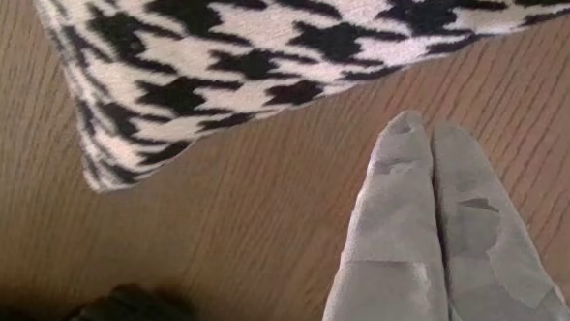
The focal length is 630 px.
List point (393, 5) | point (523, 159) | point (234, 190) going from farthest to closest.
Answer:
point (234, 190) > point (523, 159) > point (393, 5)

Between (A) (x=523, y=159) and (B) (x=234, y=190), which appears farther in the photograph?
(B) (x=234, y=190)

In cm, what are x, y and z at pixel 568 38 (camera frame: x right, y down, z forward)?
(12.1, -5.2, 25.5)

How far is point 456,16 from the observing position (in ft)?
0.378

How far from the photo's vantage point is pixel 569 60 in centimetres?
25.9

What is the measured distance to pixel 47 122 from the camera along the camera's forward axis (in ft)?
1.443

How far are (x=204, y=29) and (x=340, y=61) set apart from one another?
0.029 meters

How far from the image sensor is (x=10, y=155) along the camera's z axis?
0.477m

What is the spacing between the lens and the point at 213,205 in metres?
0.404

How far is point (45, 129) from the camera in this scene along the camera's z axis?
1.458 feet

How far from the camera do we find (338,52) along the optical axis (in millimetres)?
132

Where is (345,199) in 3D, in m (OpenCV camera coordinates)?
(0.036, 0.022, 0.354)

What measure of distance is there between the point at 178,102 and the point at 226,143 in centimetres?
22.3

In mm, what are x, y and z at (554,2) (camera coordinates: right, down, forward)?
(49, -29, 109)

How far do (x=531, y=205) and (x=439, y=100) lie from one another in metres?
0.070

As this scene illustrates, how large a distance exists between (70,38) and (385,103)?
188mm

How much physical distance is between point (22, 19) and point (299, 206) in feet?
0.667

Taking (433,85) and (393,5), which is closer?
(393,5)

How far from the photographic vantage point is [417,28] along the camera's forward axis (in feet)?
0.395

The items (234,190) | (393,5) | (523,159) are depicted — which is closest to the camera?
(393,5)

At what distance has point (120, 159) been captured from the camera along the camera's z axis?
17.7 centimetres

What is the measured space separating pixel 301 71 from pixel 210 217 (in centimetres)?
28.0
